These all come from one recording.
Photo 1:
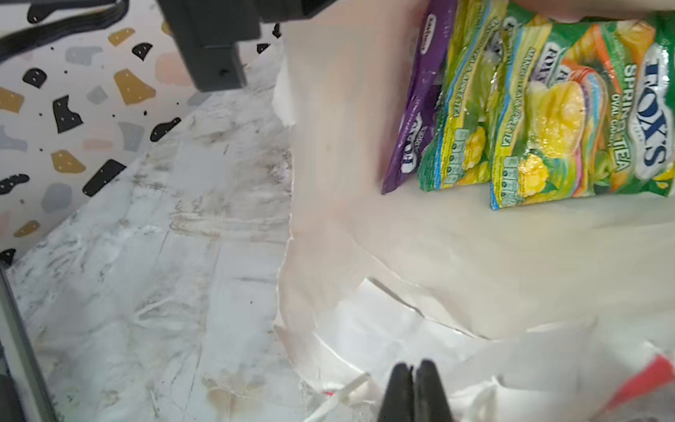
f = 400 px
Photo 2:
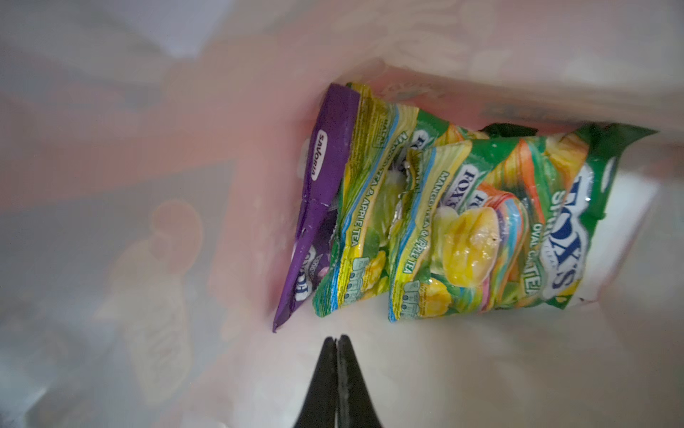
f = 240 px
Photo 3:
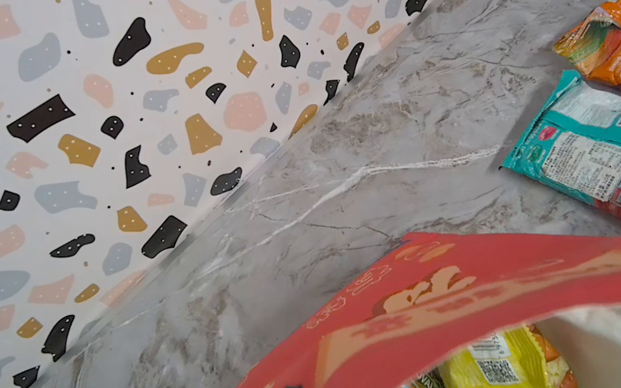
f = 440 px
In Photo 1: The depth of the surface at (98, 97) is 608 mm.
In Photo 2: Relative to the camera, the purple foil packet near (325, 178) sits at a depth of 121 mm.
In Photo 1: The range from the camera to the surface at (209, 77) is 120 mm.
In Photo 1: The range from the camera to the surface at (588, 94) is 248 mm.
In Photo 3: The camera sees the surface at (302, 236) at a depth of 466 mm.
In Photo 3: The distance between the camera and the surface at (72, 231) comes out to 457 mm.
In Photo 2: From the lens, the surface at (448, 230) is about 150 mm away.
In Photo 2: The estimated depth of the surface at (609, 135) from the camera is 144 mm.
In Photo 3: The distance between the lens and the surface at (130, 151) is 462 mm.
